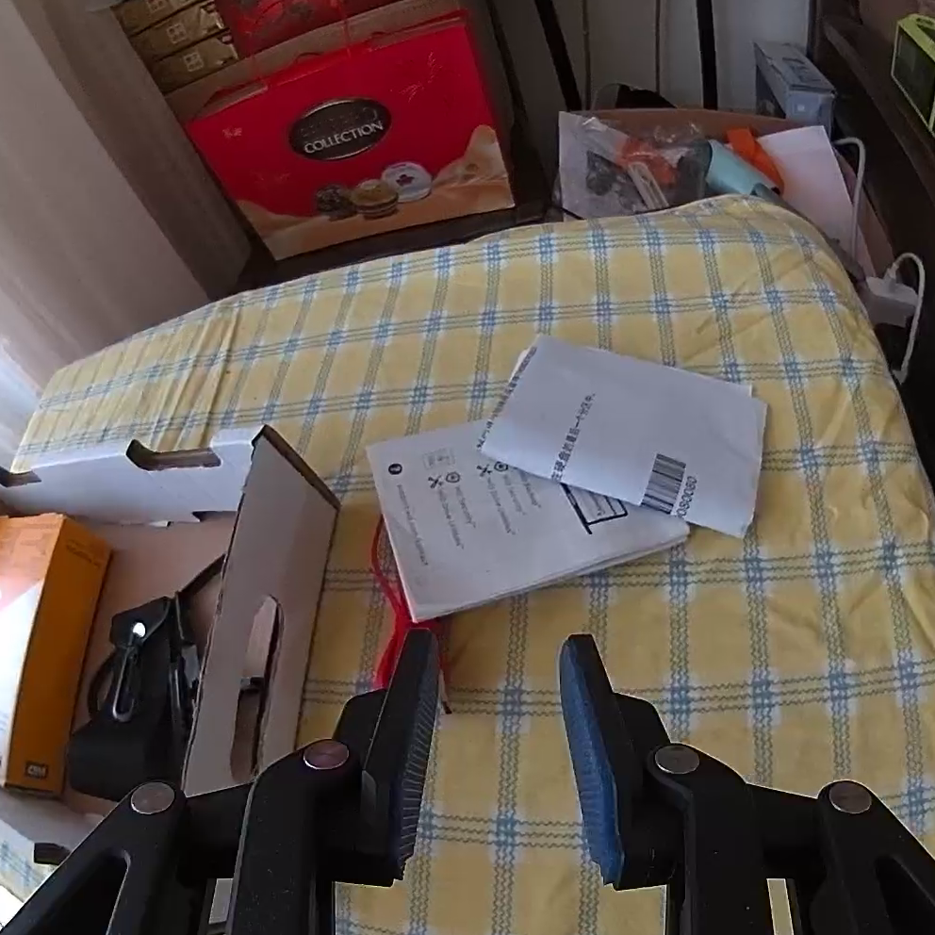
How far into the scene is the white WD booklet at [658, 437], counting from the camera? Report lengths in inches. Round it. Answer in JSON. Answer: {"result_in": 9}
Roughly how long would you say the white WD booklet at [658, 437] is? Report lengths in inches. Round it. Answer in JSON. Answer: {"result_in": 4}
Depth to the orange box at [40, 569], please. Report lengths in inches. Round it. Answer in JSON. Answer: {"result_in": 9}
